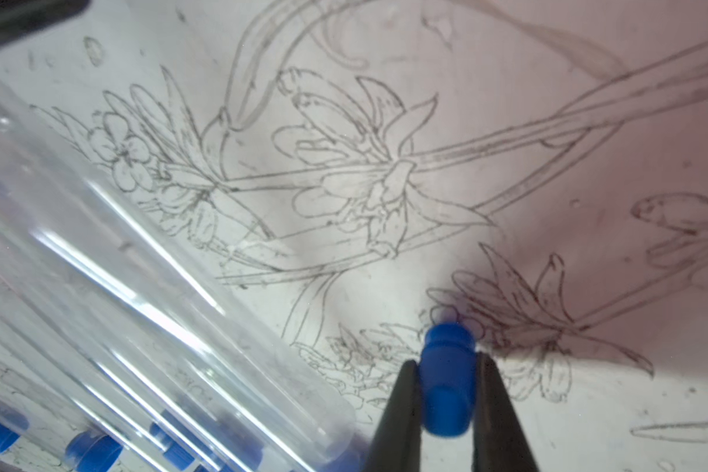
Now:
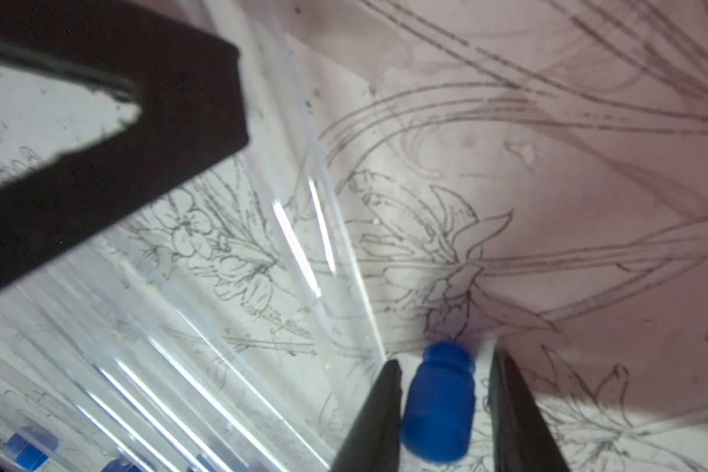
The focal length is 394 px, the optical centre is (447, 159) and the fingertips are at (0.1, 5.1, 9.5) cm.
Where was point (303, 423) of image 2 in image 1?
[264, 364]
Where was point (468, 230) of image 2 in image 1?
[396, 122]
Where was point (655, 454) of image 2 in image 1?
[596, 348]
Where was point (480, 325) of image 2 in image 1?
[419, 228]
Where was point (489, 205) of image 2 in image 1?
[413, 91]
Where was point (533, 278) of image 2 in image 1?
[463, 168]
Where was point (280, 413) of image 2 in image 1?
[242, 356]
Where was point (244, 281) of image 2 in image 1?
[188, 211]
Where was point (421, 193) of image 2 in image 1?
[348, 86]
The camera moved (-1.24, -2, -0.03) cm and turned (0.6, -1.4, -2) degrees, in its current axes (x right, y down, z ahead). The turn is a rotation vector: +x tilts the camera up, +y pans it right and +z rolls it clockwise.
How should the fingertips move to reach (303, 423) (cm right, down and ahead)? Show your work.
Match in image 1: (264, 364)
Lens distortion: small
Corrected for the turn = (264, 364) rotated by (-0.6, 1.4, 2) degrees = (268, 361)
Parallax in y = 361 - 423 = -62 px
Pixels from centre = 361 - 159 = 202 px
Depth = (focal length · move down - pixels from centre · move ahead) / parallax = (394 · (-2) - 202 · (-0.03)) / (-62) = (-788 - (-6.06)) / (-62) = -781.94 / (-62) = 12.6 cm
Right of the camera ≈ -4.6 cm
Down from the camera ≈ 7.9 cm
From the fingertips = (right, down, depth) - fingertips = (-4.6, 7.9, 12.6) - (0.1, 5.1, 9.5) = (-4.7, 2.8, 3.1) cm
Between the fingers? no
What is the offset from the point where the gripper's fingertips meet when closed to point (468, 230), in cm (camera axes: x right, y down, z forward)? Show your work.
Match in image 1: (396, 122)
Lens distortion: small
Corrected for the turn = (396, 122) rotated by (-0.6, 1.4, 2) degrees = (407, 125)
Parallax in y = 125 - 230 = -105 px
Pixels from centre = 125 - 159 = -34 px
Depth = (focal length · move down - pixels from centre · move ahead) / parallax = (394 · (-2) - (-34) · (-0.03)) / (-105) = (-788 - 1.02) / (-105) = -789.02 / (-105) = 7.5 cm
Right of the camera = (x - centre x) · depth / focal length = (468 - 447) · 7.5 / 394 = 0.4 cm
Down from the camera = (y - centre y) · depth / focal length = (230 - 159) · 7.5 / 394 = 1.4 cm
From the fingertips = (right, down, depth) - fingertips = (0.4, 1.4, 7.5) - (0.1, 5.1, 9.5) = (0.3, -3.7, -2.0) cm
Between the fingers? no
